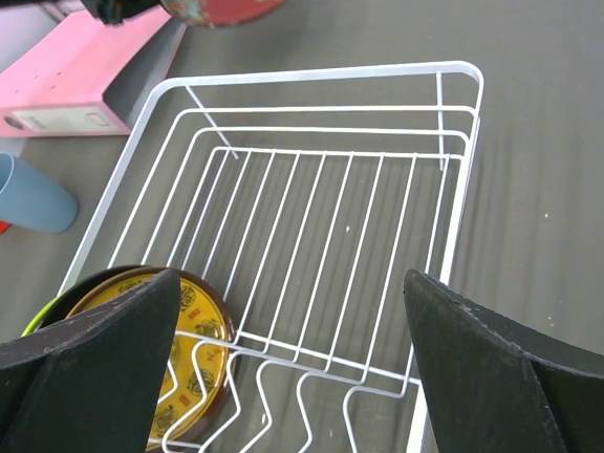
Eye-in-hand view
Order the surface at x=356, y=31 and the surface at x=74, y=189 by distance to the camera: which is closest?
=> I'd say the surface at x=356, y=31.
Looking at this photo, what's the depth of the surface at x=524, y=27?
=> Close to 41.0 centimetres.
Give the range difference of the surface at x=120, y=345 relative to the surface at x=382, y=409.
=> Roughly -22.6 centimetres.
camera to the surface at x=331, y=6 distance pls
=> I'd estimate 53.0 centimetres.
